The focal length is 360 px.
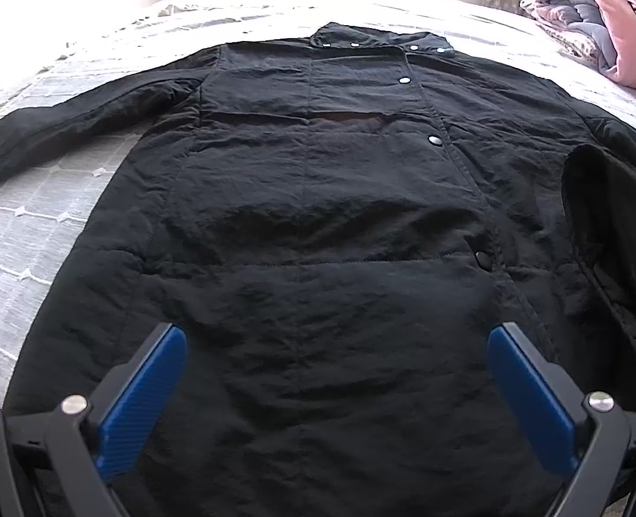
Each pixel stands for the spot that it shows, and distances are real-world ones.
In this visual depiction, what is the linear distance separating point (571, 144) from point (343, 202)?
33.7 cm

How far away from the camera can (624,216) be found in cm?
17.5

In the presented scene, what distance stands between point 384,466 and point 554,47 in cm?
121.9

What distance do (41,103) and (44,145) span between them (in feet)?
0.709

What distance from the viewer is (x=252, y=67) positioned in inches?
17.64

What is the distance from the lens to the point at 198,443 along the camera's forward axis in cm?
16.0

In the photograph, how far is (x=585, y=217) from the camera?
201 millimetres

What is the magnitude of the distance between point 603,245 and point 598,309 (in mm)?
52

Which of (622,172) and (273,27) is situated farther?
(273,27)

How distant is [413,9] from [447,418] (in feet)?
3.784

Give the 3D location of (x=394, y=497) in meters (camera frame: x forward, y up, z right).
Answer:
(0.139, -0.112, 0.033)

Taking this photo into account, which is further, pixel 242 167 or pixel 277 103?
pixel 277 103

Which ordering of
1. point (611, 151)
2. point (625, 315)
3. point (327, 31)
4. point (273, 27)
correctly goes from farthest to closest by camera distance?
1. point (273, 27)
2. point (327, 31)
3. point (611, 151)
4. point (625, 315)

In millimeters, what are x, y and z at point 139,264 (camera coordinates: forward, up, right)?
(229, -6, -123)

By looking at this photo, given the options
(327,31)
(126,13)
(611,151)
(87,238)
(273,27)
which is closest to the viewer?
(87,238)

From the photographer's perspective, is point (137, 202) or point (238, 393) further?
point (137, 202)

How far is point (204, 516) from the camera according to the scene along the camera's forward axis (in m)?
0.135

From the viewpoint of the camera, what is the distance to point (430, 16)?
2.778 feet

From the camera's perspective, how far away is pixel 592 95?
570 mm

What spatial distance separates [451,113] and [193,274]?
1.144 ft

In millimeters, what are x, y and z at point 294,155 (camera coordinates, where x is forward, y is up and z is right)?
(321, 93, -22)

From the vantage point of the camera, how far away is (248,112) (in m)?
0.372

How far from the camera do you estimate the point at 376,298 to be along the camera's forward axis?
0.216m
